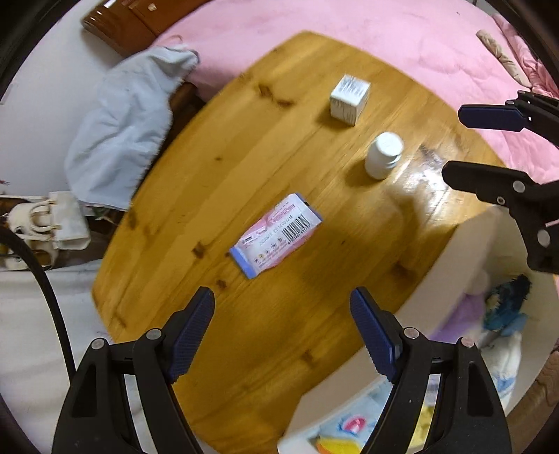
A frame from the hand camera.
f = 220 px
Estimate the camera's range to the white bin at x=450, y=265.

5.7 in

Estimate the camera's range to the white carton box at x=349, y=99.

7.0 in

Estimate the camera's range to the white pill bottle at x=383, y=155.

6.2 in

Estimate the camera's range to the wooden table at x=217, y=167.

9.7 in

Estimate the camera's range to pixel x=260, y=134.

9.4 in

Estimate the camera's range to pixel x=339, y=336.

7.9 in

